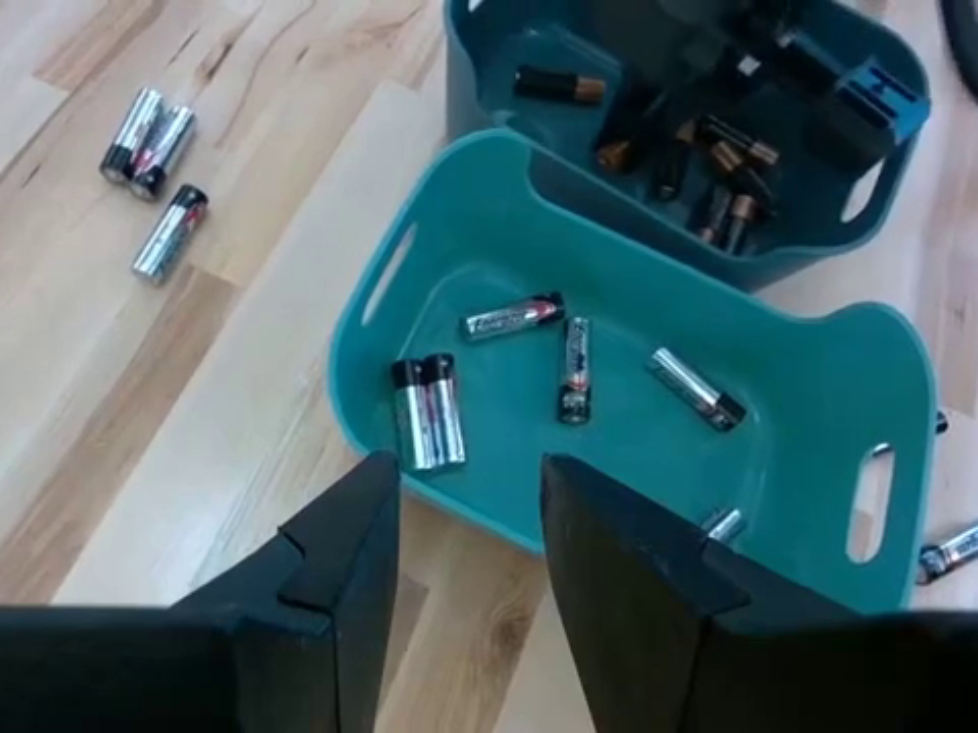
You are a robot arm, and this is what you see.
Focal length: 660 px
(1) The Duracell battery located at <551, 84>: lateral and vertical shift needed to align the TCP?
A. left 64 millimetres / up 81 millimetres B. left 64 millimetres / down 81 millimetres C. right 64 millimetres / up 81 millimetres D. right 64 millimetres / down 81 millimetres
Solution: C
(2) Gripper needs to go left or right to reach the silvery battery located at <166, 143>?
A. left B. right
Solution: A
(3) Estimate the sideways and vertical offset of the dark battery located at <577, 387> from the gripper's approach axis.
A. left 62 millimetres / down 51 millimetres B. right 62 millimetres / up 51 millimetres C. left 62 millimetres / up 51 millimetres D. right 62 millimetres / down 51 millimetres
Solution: D
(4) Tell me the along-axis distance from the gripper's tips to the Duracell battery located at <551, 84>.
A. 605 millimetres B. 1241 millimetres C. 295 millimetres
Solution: C
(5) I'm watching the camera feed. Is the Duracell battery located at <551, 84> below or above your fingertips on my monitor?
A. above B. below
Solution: A
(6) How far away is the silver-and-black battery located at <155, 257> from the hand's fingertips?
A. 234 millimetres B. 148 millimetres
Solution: A
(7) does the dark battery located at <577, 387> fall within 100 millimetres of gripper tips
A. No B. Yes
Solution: A
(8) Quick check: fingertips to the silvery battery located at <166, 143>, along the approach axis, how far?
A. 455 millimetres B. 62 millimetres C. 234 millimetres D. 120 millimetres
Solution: C
